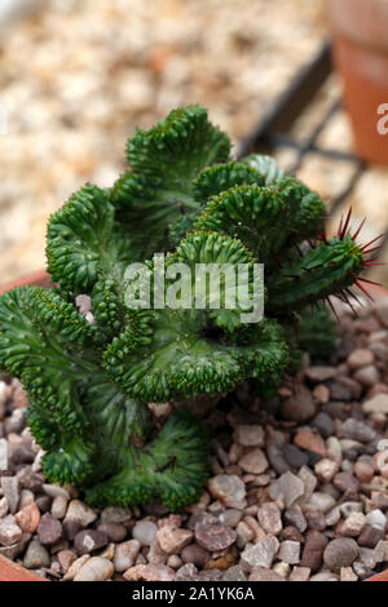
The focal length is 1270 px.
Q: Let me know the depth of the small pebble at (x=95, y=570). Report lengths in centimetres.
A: 34.4 cm, roughly.
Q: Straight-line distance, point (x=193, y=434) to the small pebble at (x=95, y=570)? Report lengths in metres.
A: Around 0.047 m.
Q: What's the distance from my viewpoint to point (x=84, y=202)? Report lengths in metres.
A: 0.351 m.
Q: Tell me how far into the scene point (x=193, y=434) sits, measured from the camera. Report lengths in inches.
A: About 14.2 in.
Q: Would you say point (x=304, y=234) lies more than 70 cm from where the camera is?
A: nope
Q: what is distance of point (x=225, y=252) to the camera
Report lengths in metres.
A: Looks like 0.320 m.
